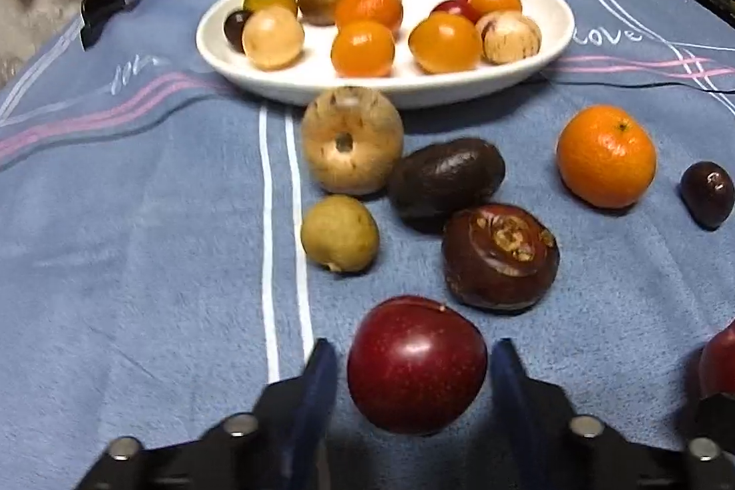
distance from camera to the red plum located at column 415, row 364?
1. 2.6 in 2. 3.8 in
2. 3.8 in
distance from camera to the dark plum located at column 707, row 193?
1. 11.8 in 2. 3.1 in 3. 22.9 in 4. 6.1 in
4. 6.1 in
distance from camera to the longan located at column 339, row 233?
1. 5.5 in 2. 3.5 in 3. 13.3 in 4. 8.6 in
1. 5.5 in
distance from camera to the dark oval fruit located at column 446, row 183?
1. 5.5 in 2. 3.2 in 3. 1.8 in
1. 5.5 in
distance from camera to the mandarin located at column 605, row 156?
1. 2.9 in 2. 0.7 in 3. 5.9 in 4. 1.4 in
3. 5.9 in
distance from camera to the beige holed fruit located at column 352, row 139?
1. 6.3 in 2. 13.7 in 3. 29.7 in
1. 6.3 in
